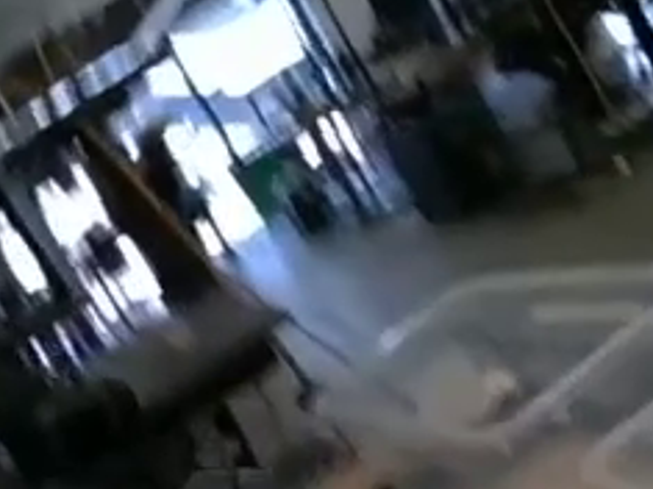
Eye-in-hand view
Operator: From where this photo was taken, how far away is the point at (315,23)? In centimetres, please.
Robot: 520 cm
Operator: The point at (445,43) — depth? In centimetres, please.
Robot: 509 cm
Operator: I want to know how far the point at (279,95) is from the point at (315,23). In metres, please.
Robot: 0.43 m
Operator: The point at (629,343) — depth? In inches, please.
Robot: 22 in
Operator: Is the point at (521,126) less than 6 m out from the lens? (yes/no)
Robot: yes
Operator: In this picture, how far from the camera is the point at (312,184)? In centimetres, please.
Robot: 524 cm
